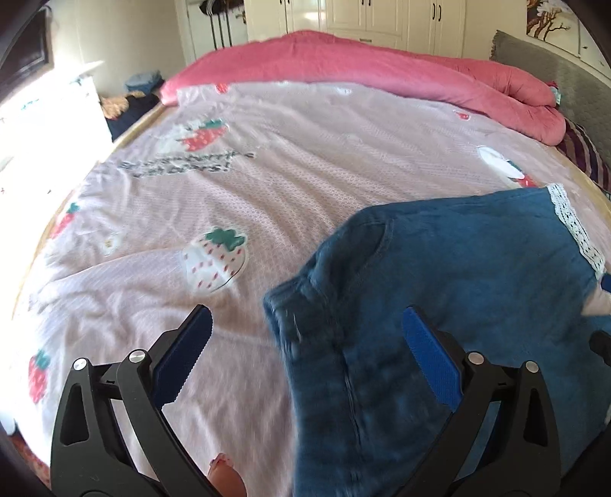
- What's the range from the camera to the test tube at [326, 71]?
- I can't spot any test tube.
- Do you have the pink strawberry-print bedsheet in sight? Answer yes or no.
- Yes
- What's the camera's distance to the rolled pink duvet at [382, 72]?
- 44.8 cm
